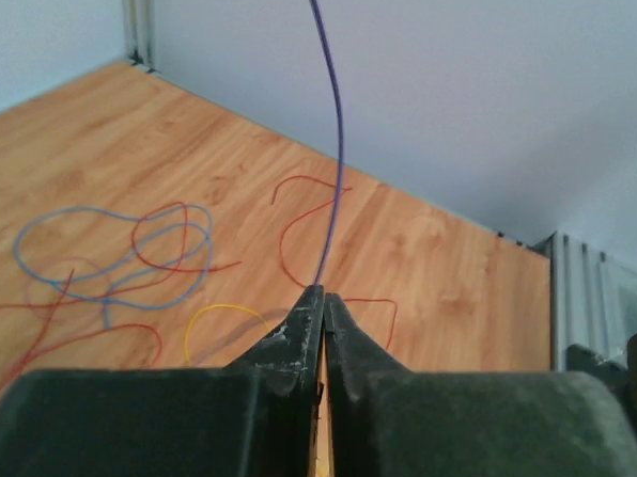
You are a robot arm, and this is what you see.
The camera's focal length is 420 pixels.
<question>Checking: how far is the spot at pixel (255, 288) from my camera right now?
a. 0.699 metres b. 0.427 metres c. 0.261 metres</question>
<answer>b. 0.427 metres</answer>
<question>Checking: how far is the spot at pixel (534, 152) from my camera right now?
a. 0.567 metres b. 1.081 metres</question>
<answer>a. 0.567 metres</answer>
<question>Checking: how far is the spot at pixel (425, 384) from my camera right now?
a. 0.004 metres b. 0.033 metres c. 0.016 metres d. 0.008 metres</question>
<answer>b. 0.033 metres</answer>
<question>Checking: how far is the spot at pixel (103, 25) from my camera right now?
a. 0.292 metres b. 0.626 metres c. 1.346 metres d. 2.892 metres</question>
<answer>b. 0.626 metres</answer>
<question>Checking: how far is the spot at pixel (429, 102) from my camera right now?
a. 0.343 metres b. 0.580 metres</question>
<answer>b. 0.580 metres</answer>
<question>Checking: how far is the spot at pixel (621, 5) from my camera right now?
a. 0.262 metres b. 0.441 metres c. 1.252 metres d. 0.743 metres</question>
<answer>b. 0.441 metres</answer>
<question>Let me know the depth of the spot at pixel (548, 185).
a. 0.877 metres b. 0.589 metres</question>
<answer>b. 0.589 metres</answer>
